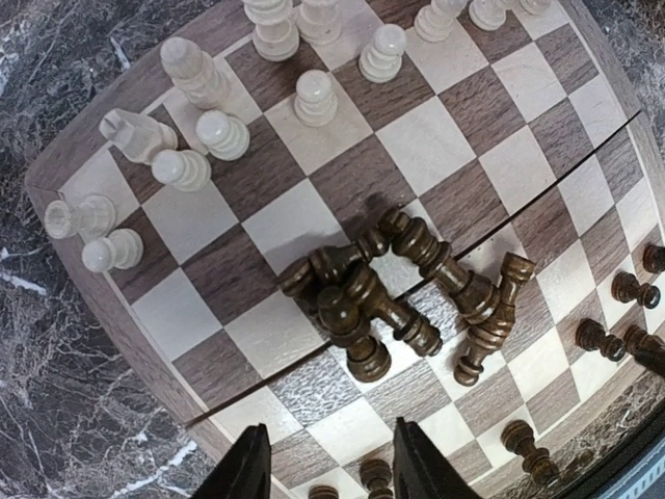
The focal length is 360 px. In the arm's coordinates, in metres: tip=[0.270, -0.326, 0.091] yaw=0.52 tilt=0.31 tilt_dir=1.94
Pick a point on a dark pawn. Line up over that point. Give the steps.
Dark pawn: pixel (627, 290)
Spot straight below the gripper: (325, 369)
Offset right in the image ≈ 0.149 m
Offset up in the image ≈ 0.027 m
Image right, in the arm's axes = (cos(yaw), sin(yaw)) = (cos(0.52), sin(0.52)) = (0.868, 0.497)
Image up, in the arm's axes = (-sin(yaw), cos(yaw)) = (-0.497, 0.868)
Move = offset right × image right + offset up × image up = 0.149 × (0.868, 0.497) + 0.027 × (-0.497, 0.868) = (0.116, 0.097) m
Goal = tip + move = (0.270, -0.326) + (0.116, 0.097) = (0.386, -0.229) m
Length of the move = √(0.116² + 0.097²) = 0.151 m
Already lined up (within 0.02 m)? 0.151 ≥ 0.02, so no
